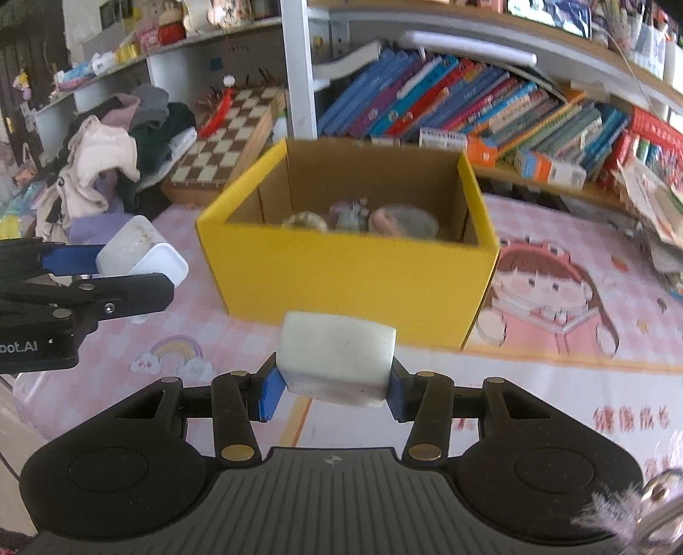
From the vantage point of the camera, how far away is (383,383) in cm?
11.4

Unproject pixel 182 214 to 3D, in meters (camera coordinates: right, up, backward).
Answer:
(-0.250, 0.118, -0.492)

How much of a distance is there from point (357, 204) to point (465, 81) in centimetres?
34.2

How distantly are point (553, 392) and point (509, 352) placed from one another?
0.209 feet

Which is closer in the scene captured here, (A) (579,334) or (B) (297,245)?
(B) (297,245)

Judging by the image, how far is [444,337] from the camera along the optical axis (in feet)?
0.89

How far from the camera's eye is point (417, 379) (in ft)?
0.32

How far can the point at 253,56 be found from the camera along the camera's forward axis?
2.293 ft

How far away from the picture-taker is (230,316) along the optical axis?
0.32m

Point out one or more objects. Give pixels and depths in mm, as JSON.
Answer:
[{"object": "open yellow cardboard box", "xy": [353, 274], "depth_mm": 241}, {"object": "cartoon-girl mat", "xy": [550, 299], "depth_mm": 318}, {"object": "white rounded block", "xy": [337, 352], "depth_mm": 122}]

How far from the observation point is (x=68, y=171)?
42.9 centimetres

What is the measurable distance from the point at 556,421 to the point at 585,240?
515mm

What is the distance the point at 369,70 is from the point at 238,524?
25.29 inches

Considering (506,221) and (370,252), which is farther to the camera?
(506,221)

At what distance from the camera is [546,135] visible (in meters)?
0.46

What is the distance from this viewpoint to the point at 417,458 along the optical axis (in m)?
0.05

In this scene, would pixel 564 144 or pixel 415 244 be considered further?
pixel 564 144

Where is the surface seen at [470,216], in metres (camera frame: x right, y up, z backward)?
(0.136, 0.065, -0.284)
